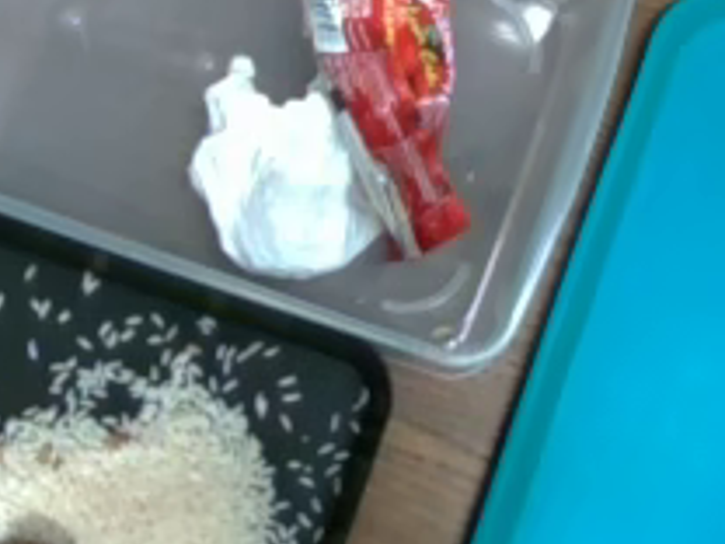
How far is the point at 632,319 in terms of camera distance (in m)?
0.48

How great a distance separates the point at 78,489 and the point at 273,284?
112mm

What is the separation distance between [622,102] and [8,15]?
10.53 inches

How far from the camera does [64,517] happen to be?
0.47 m

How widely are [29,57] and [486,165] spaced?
0.20m

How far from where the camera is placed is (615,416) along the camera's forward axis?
0.47m

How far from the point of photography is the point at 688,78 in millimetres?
491

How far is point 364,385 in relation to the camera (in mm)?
478

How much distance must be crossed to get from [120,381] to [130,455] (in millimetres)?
30

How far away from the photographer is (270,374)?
0.48m

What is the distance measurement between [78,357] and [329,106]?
146mm

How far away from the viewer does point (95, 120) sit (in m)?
0.49

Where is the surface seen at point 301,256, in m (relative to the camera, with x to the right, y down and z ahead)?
(-0.023, -0.007, 0.453)

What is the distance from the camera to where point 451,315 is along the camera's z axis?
0.47m

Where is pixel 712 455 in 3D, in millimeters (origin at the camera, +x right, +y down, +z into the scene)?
(149, 77, 472)

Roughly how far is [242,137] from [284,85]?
0.144 feet

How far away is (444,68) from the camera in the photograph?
0.47 m

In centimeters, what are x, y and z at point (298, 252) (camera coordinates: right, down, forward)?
(-2.4, -0.8, 45.3)
